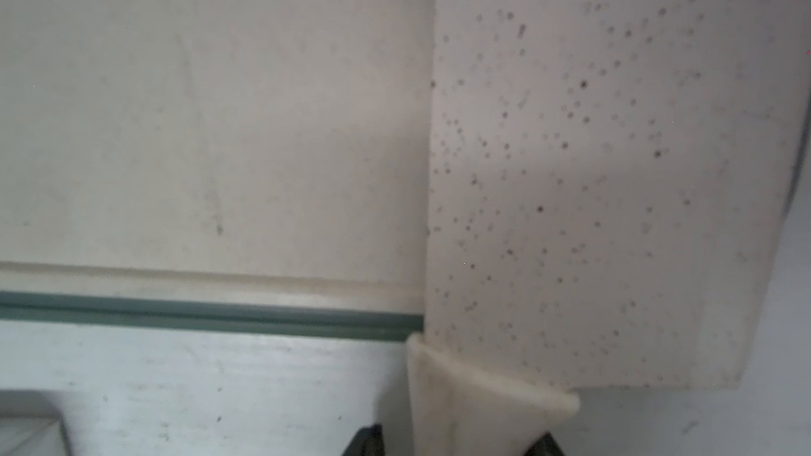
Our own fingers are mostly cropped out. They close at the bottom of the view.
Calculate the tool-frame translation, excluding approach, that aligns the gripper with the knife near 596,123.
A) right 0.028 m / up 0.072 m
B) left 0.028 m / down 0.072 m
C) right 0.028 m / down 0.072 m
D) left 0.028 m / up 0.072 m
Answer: A
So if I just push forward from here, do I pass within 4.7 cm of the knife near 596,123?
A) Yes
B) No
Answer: B
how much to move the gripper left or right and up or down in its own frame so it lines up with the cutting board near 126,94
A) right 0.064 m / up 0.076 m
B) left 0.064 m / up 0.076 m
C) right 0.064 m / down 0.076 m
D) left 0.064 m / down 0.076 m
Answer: B
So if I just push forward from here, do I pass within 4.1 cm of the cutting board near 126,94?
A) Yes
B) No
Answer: B
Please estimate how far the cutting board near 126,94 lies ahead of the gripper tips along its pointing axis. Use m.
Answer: 0.018 m
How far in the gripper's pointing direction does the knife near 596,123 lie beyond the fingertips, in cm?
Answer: 0.9 cm
